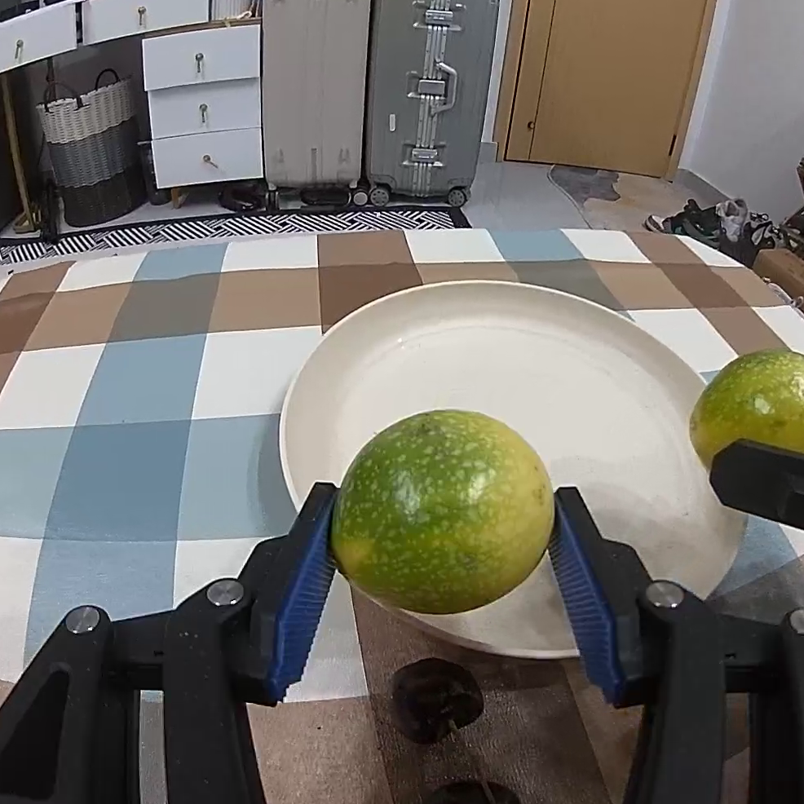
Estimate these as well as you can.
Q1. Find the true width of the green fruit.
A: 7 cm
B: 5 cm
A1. B

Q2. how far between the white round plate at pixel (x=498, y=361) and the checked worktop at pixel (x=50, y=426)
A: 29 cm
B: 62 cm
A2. A

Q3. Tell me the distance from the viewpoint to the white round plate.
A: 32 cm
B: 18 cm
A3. A

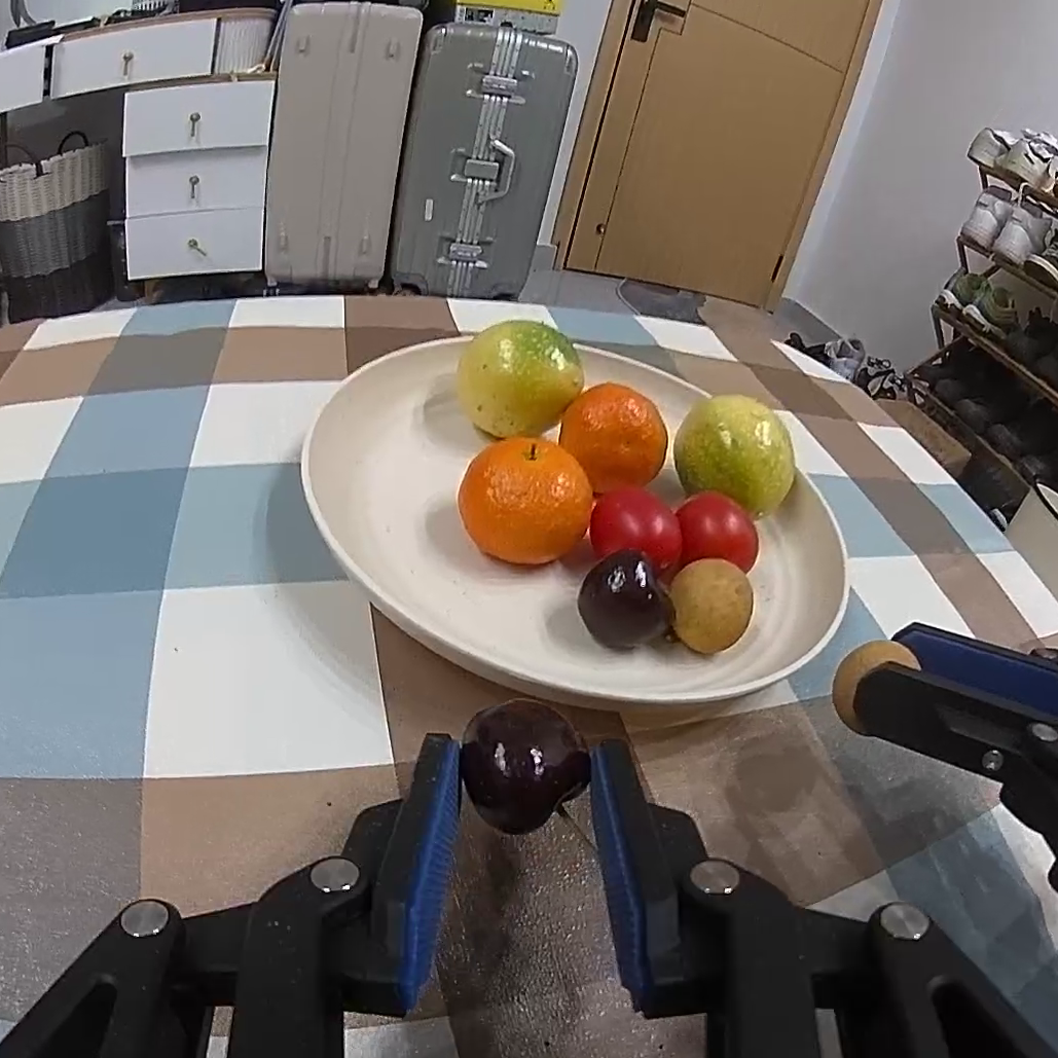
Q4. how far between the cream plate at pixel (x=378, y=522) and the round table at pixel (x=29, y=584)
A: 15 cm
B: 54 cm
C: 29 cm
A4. A

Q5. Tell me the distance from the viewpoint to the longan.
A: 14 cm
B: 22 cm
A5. B

